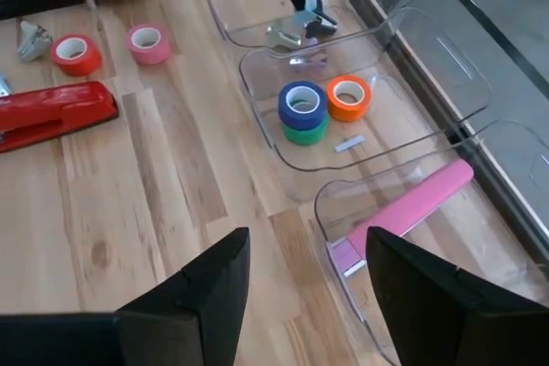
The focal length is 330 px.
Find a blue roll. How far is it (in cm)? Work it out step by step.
Pixel: (301, 95)
Edge pixels: (302, 81), (302, 130)
Apparent size = 130 - 81 = 49 px
Actual size ≈ 6.4 cm
Distance = focal length · actual size / apparent size = 330 · 6.4 / 49 = 43.1 cm
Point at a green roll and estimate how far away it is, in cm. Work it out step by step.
Pixel: (308, 137)
Edge pixels: (286, 136), (327, 128)
Apparent size = √((327 - 286)² + (136 - 128)²) = 42 px
Actual size ≈ 5.5 cm
Distance = focal length · actual size / apparent size = 330 · 5.5 / 42 = 43.2 cm
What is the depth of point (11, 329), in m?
0.036
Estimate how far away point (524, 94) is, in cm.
156.1
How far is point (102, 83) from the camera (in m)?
0.485
